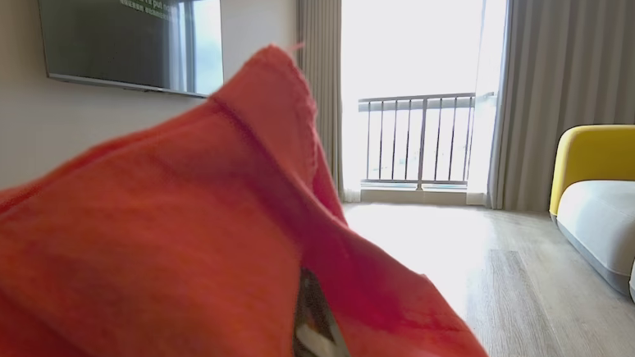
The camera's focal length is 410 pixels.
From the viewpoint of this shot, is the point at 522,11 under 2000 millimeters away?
No
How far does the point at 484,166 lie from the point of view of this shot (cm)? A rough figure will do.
Around 355 centimeters.
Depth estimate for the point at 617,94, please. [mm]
It's about 3159 millimeters away.
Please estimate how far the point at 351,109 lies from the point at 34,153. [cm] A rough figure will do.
It's about 274 centimeters.
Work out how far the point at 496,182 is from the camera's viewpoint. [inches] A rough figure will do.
Depth: 136 inches.
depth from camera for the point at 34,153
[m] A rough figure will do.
Approximately 1.49 meters.
